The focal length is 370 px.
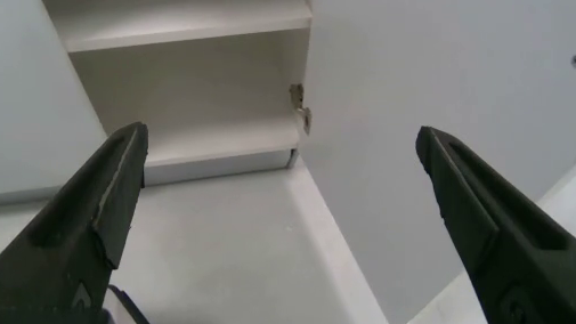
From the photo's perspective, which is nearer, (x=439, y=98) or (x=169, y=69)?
(x=439, y=98)

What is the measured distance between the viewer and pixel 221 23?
1.814 ft

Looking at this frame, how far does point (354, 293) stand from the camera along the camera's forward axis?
72.1 cm

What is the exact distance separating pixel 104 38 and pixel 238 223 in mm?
445

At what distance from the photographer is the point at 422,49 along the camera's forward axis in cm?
35.7

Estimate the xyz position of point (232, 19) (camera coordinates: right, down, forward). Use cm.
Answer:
(-8.7, -21.9, 55.7)

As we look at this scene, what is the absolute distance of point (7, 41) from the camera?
1.549ft

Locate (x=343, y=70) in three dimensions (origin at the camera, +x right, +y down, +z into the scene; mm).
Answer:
(75, -127, 515)

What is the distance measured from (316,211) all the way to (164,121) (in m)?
0.378

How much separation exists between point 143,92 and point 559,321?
33.98 inches

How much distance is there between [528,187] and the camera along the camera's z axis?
0.290 m

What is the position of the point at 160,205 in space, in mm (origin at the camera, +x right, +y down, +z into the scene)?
(-284, 96, 805)

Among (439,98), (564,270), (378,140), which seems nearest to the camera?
(564,270)

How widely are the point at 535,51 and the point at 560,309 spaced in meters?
0.238

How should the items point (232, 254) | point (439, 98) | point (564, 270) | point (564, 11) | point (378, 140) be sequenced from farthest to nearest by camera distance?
point (232, 254)
point (378, 140)
point (439, 98)
point (564, 11)
point (564, 270)

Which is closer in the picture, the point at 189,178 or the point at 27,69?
the point at 27,69

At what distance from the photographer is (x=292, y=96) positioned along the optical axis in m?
0.721

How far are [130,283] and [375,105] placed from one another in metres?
0.576

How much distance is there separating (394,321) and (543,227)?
54.0 centimetres

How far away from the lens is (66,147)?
2.155 feet

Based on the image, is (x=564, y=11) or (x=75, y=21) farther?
(x=75, y=21)

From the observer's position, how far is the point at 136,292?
27.66 inches

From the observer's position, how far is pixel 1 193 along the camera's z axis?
726 millimetres
